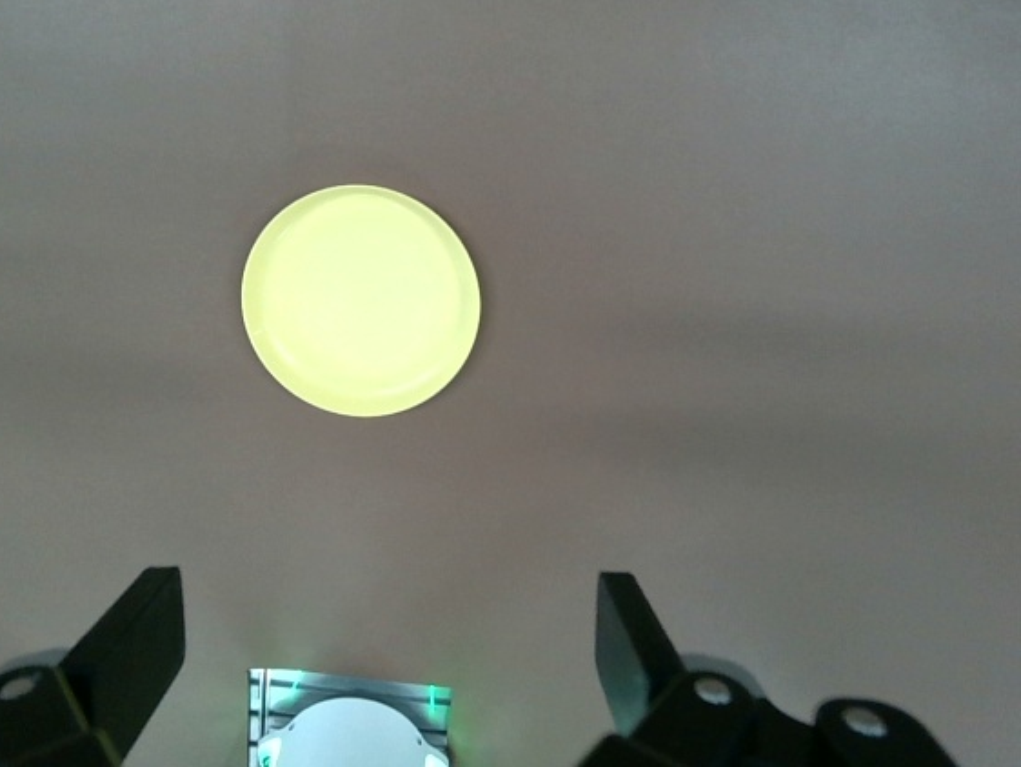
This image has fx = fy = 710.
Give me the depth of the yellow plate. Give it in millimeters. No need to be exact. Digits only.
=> 557
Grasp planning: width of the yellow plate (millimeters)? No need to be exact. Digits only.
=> 186
